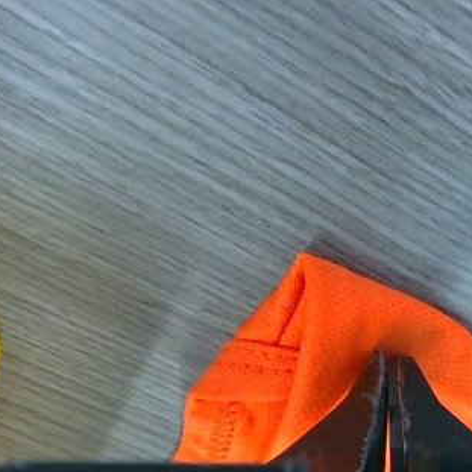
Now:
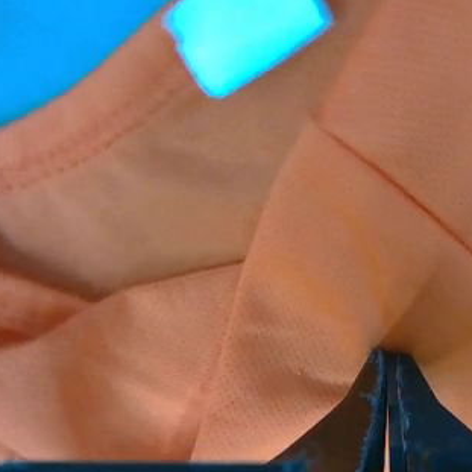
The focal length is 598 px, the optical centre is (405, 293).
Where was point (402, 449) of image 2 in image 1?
on the gripper
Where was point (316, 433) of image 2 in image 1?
on the gripper
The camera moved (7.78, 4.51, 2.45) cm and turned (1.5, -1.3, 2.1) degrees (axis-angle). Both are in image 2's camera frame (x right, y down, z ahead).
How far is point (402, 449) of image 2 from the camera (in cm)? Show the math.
Same point in image 1: it moves with the camera, so can't triangulate
Depth ~ 8.8 cm
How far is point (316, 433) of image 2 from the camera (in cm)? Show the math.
Same point in image 1: it moves with the camera, so can't triangulate
Depth ~ 9.4 cm
